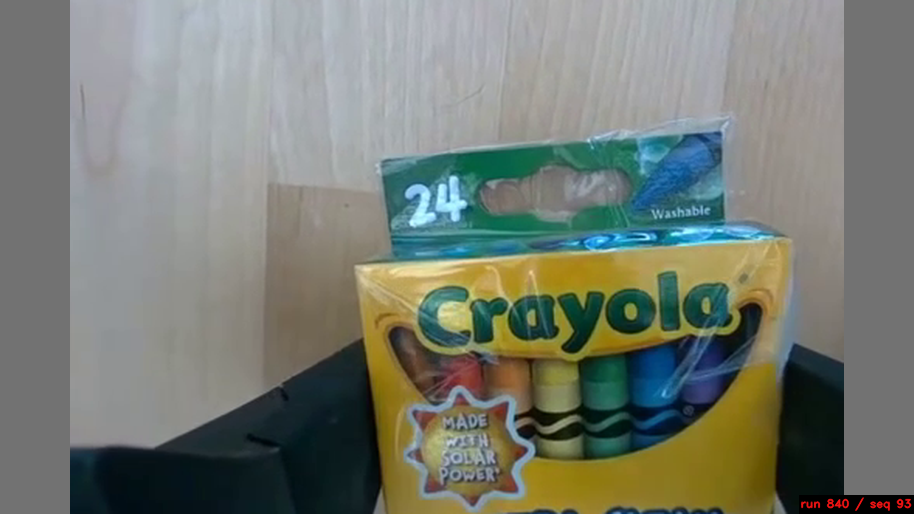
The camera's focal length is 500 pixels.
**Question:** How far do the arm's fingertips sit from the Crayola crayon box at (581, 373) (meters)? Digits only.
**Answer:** 0.031

